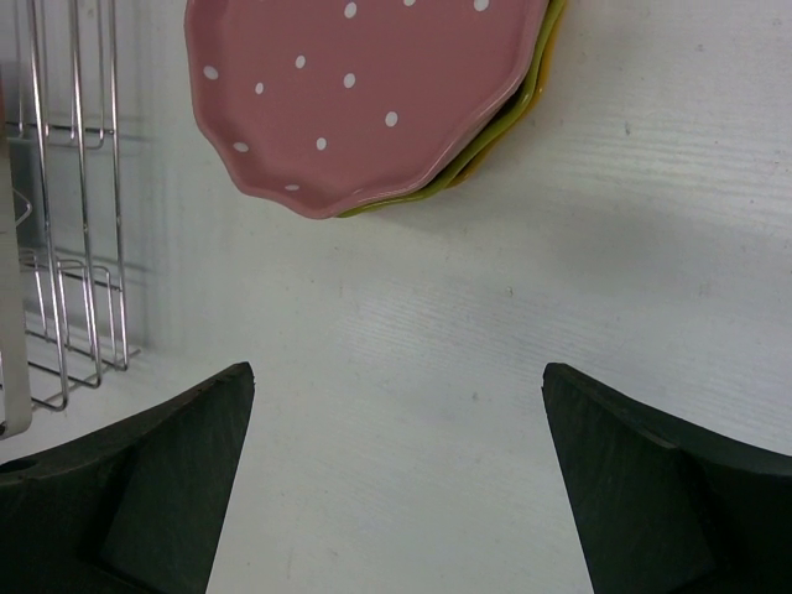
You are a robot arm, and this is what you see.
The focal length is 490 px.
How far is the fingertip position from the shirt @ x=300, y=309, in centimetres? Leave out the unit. no shirt in this image
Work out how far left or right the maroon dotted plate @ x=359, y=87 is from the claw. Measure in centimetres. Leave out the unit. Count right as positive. -1.6
